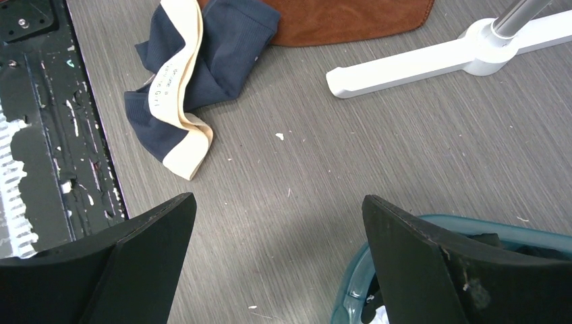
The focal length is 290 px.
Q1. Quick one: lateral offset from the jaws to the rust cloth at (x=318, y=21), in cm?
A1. 4.6 centimetres right

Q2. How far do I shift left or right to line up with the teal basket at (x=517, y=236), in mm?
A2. 186 millimetres right

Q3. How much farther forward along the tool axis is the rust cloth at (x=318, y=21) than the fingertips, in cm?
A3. 26.4 centimetres

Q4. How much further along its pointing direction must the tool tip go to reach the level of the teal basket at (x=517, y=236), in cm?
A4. 1.9 centimetres

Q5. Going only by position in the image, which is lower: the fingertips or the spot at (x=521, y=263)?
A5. the spot at (x=521, y=263)

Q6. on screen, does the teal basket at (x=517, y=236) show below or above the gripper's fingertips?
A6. below

